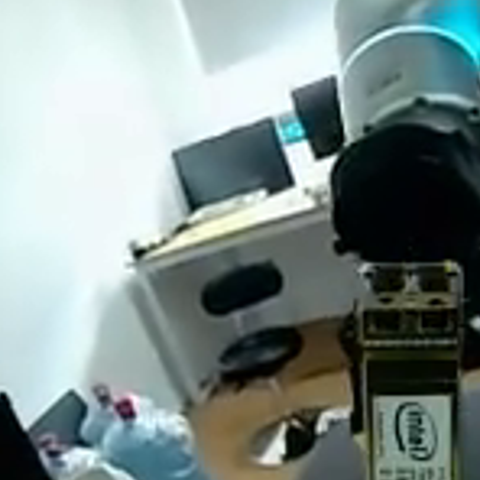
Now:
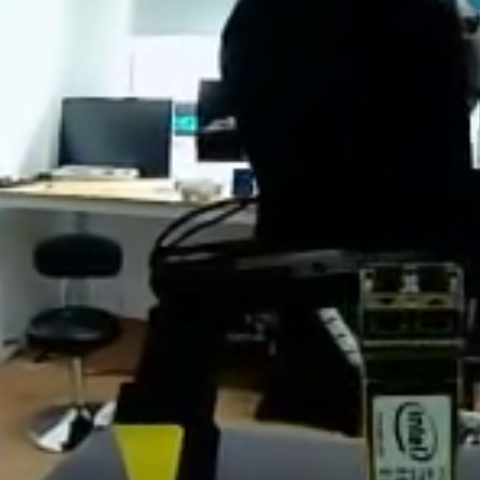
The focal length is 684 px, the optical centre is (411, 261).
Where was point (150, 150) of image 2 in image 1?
[269, 166]
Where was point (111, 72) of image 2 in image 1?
[205, 113]
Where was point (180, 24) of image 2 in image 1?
[247, 47]
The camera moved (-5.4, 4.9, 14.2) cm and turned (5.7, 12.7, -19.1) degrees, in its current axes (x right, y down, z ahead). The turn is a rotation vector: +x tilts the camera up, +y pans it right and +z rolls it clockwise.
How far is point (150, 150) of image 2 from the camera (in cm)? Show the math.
Match in image 1: (269, 166)
Lens distortion: too large to triangulate
Depth ≈ 297.3 cm
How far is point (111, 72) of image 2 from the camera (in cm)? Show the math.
Match in image 1: (205, 113)
Lens distortion: too large to triangulate
Depth ≈ 296.1 cm
